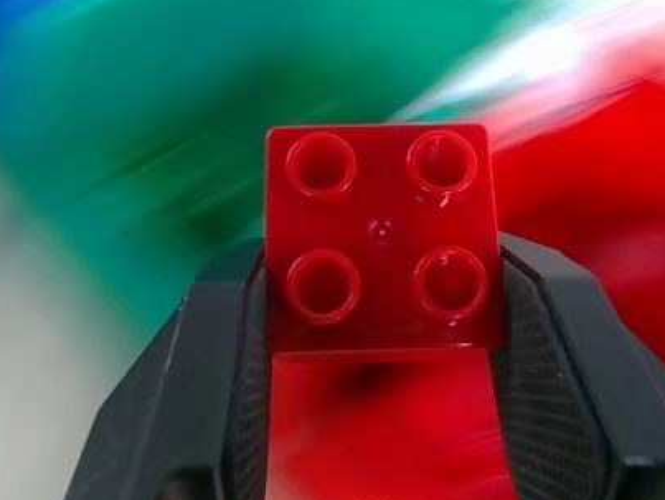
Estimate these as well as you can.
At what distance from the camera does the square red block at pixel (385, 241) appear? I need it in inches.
3.4 in

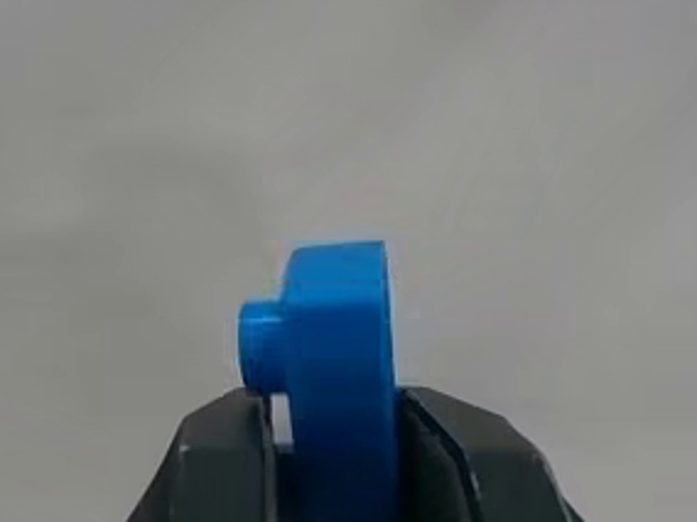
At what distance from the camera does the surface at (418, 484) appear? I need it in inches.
3.4 in

